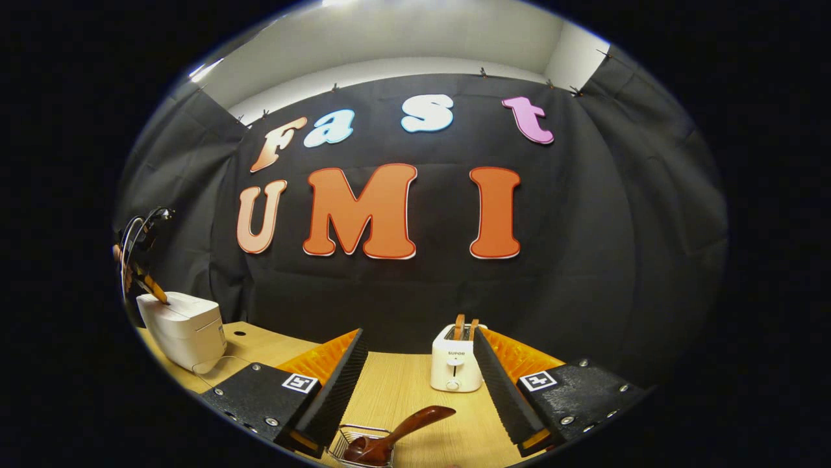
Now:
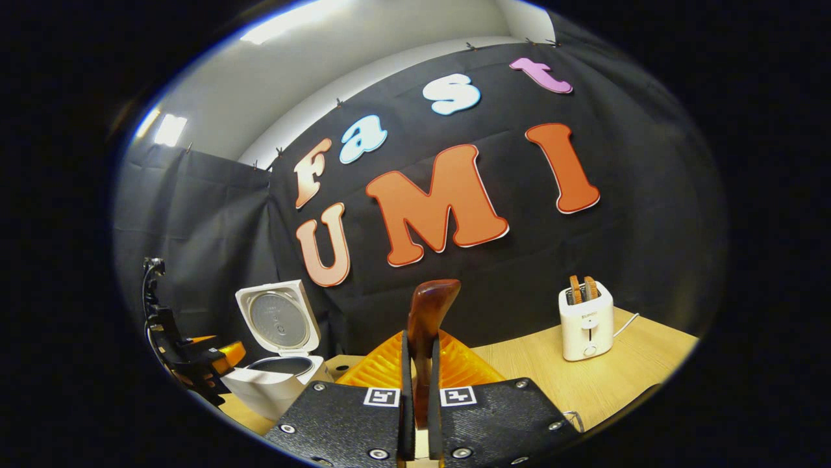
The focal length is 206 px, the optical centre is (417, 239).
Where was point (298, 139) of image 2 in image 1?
[285, 108]
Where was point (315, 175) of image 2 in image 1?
[279, 148]
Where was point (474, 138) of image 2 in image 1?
[421, 161]
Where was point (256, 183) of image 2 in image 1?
[231, 136]
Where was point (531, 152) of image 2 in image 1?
[467, 190]
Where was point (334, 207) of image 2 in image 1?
[278, 182]
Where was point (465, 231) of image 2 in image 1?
[375, 243]
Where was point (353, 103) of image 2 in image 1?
[344, 92]
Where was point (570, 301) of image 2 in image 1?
[448, 336]
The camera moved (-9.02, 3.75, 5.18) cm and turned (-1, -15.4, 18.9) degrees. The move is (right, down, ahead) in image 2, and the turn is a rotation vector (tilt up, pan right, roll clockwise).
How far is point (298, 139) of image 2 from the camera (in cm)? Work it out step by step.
In image 1: (285, 108)
Lens distortion: too large to triangulate
Depth by eye ≈ 92.2 cm
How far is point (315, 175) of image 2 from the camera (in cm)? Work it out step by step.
In image 1: (279, 148)
Lens distortion: too large to triangulate
Depth by eye ≈ 80.8 cm
